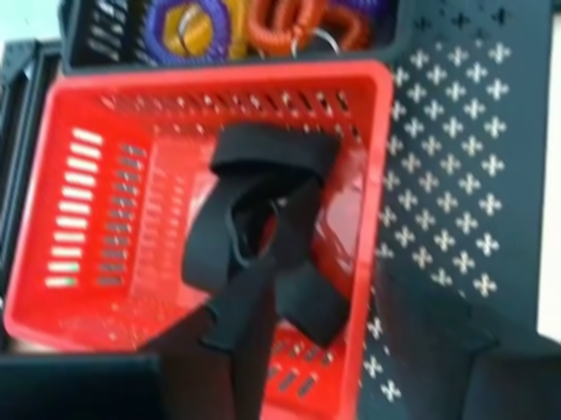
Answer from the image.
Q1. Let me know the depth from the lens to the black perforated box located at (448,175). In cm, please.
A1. Approx. 15.8 cm.

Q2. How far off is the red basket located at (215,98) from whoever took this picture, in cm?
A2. Approx. 15.2 cm.

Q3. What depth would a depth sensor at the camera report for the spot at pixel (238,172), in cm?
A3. Approx. 16.8 cm.

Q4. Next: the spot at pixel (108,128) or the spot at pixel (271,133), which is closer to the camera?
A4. The spot at pixel (271,133).

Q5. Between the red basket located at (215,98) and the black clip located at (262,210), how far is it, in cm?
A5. Approx. 5.0 cm.

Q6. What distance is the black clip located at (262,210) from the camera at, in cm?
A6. Approx. 16.7 cm.

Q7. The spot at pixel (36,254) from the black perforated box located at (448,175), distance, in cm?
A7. Approx. 18.1 cm.

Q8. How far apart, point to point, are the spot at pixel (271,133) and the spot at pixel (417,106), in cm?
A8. Approx. 6.6 cm.

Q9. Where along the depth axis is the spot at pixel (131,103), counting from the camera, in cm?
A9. Approx. 17.3 cm.

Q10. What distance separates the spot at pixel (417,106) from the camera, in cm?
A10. Approx. 16.7 cm.

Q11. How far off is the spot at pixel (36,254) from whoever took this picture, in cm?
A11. Approx. 16.9 cm.

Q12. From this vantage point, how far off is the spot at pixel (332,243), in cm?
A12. Approx. 16.9 cm.

